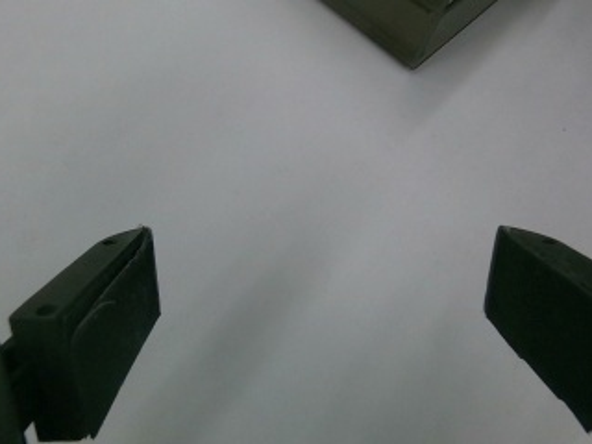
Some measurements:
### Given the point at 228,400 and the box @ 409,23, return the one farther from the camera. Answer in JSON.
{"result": "box @ 409,23"}

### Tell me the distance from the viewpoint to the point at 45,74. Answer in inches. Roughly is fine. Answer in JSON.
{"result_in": 8}

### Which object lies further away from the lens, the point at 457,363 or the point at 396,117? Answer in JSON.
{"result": "point at 396,117"}

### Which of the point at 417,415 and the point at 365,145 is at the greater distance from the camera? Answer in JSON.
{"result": "point at 365,145"}

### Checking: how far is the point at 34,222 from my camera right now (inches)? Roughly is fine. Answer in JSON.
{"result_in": 7}

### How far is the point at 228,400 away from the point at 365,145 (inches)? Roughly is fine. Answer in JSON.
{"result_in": 5}

